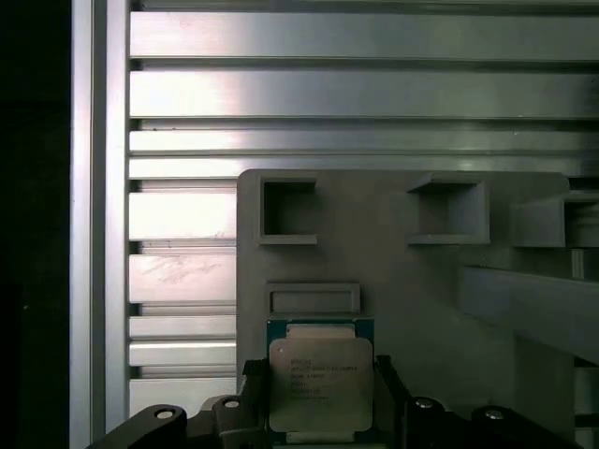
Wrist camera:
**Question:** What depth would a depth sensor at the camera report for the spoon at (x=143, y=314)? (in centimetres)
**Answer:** not found

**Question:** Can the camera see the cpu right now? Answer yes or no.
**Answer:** yes

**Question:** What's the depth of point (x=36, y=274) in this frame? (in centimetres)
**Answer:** 104.9

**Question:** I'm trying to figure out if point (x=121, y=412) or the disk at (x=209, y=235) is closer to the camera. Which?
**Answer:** not in frame

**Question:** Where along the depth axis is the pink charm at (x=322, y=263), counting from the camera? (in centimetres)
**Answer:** pink charm not found

